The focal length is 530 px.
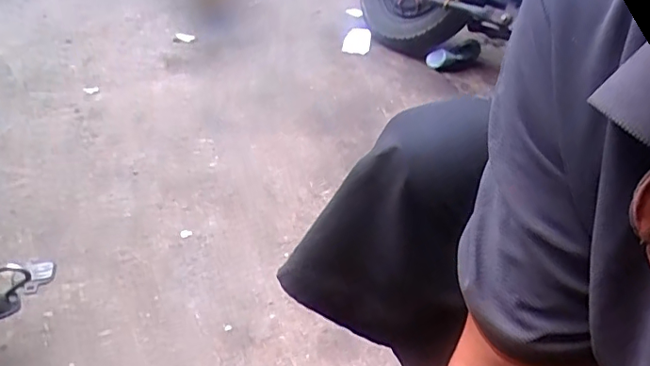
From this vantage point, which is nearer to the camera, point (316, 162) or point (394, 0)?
point (316, 162)

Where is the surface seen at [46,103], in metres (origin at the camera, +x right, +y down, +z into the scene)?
(-0.579, -0.165, 1.102)

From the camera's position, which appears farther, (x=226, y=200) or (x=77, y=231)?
(x=226, y=200)

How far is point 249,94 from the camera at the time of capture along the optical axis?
3.417 feet

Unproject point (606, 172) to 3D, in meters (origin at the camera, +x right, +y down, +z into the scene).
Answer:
(0.109, -0.004, 0.206)

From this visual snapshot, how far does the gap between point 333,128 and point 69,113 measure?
1.735 feet

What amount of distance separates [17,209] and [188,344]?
0.374 metres

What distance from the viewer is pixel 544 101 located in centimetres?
21.7

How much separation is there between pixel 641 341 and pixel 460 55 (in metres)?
1.145

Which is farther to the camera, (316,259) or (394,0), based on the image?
(394,0)

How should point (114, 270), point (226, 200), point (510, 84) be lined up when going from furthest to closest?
point (226, 200) → point (114, 270) → point (510, 84)

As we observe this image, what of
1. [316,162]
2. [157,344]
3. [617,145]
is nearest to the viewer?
[617,145]

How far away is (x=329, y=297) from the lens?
0.377m

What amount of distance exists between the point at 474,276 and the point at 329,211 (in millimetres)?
109

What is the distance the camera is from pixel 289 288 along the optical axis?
0.377 metres

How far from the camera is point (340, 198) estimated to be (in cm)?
34.5

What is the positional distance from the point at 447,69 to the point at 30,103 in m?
0.929

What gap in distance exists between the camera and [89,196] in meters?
0.839

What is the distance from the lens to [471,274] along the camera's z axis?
277mm

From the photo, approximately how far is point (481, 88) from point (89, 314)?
3.127ft

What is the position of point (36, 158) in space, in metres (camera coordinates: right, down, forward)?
(-0.507, -0.042, 0.931)

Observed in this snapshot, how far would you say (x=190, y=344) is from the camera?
0.662 metres

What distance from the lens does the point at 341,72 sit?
1215mm
